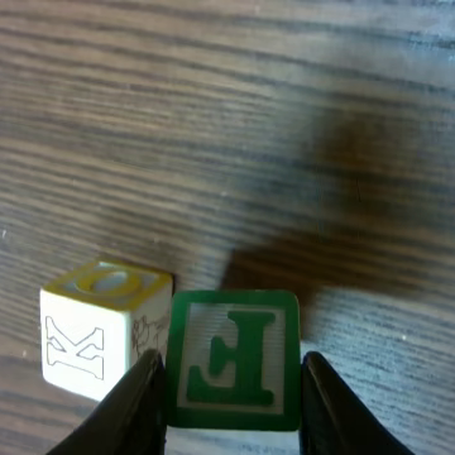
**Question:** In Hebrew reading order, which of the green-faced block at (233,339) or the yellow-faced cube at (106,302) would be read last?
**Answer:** the yellow-faced cube

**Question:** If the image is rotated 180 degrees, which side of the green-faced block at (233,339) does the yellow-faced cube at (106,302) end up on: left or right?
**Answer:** right

